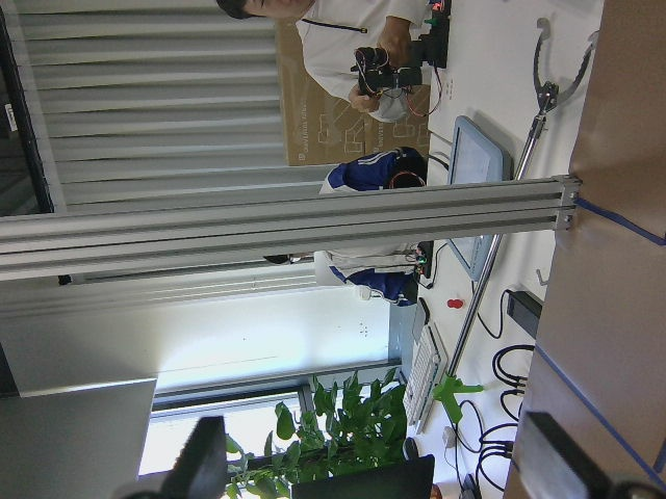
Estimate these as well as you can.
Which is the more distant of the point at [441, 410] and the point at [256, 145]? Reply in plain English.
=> Between the point at [441, 410] and the point at [256, 145], the object deeper in the scene is the point at [256, 145].
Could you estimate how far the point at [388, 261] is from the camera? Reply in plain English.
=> The z-distance from the camera to the point at [388, 261] is 1.74 meters.
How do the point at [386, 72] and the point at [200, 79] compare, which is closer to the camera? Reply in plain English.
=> Depth-wise, of the point at [386, 72] and the point at [200, 79], the nearer is the point at [386, 72].
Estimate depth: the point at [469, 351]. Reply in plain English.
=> The camera depth at the point at [469, 351] is 1.13 meters.
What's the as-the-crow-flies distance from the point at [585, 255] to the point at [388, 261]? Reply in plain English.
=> From the point at [585, 255] to the point at [388, 261] it is 1.14 meters.
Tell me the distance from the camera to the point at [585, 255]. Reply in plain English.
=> The image puts the point at [585, 255] at a depth of 0.60 meters.
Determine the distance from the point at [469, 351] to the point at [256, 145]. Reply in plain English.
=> The direct distance between the point at [469, 351] and the point at [256, 145] works out to 2.59 meters.
